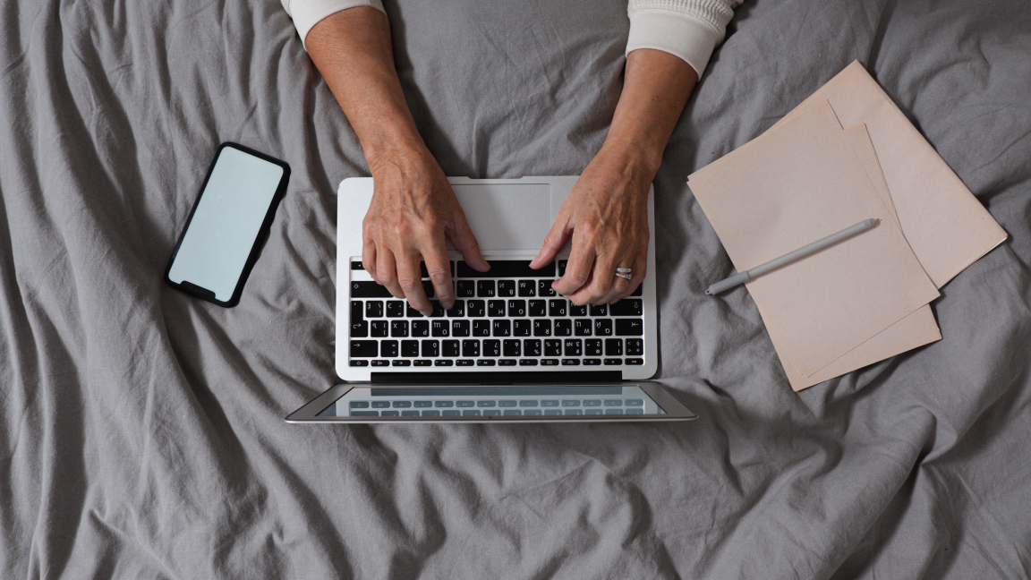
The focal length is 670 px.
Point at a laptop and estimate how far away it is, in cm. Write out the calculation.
Location: (490, 328)
Endpoints: (336, 319), (655, 337)
Apparent span = sqrt((655 - 336)^2 + (337 - 319)^2) = 320 px
Real span: about 29.0 cm
Distance from the camera = focal length * real span / apparent span = 670 * 29.0 / 320 = 60.7 cm
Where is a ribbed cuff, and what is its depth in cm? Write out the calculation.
Location: (672, 36)
Endpoints: (630, 22), (714, 48)
Apparent span = sqrt((714 - 630)^2 + (48 - 22)^2) = 88 px
Real span: about 8.4 cm
Distance from the camera = focal length * real span / apparent span = 670 * 8.4 / 88 = 64.0 cm
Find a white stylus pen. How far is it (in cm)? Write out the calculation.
Location: (792, 255)
Endpoints: (705, 292), (879, 220)
Apparent span = sqrt((879 - 705)^2 + (292 - 220)^2) = 188 px
Real span: about 16.8 cm
Distance from the camera = focal length * real span / apparent span = 670 * 16.8 / 188 = 59.9 cm
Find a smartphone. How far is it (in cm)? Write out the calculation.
Location: (227, 225)
Endpoints: (196, 295), (259, 153)
Apparent span = sqrt((259 - 196)^2 + (295 - 153)^2) = 155 px
Real span: about 15.0 cm
Distance from the camera = focal length * real span / apparent span = 670 * 15.0 / 155 = 64.8 cm
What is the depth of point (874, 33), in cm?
62.0
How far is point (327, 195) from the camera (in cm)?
65.4
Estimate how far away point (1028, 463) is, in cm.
58.8
